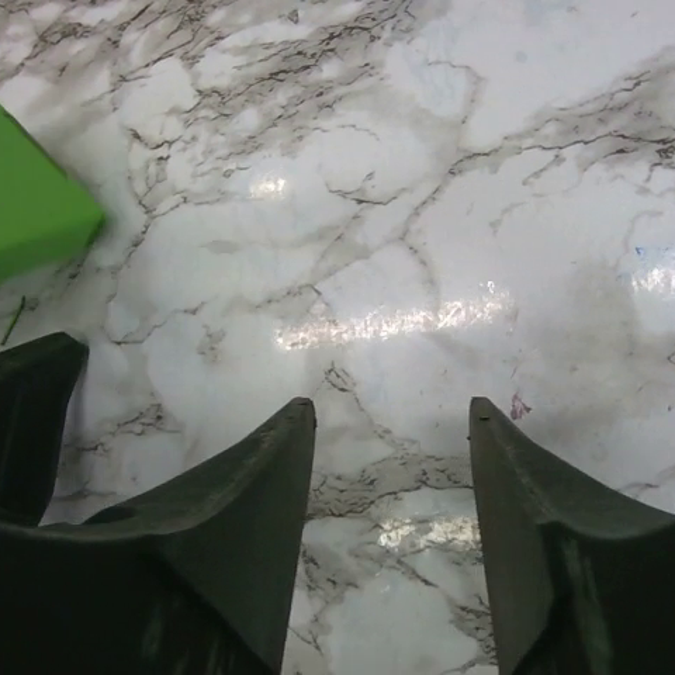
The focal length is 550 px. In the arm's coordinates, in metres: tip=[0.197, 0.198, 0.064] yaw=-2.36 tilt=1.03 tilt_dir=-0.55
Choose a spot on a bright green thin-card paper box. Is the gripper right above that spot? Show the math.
Bright green thin-card paper box: pixel (26, 217)
Going straight down, the gripper lands at: (448, 410)
Offset right in the image ≈ -0.164 m
Offset up in the image ≈ 0.080 m
Image right, in the arm's axes = (cos(yaw), sin(yaw)) = (cos(-2.36), sin(-2.36)) = (-0.710, -0.704)
Image up, in the arm's axes = (-sin(yaw), cos(yaw)) = (0.704, -0.710)
Move = offset right × image right + offset up × image up = -0.164 × (-0.710, -0.704) + 0.080 × (0.704, -0.710) = (0.173, 0.059) m
Goal = tip + move = (0.197, 0.198) + (0.173, 0.059) = (0.370, 0.257) m
Length of the move = √(0.173² + 0.059²) = 0.183 m
Lined up (within 0.02 m)? 0.183 ≥ 0.02, so no
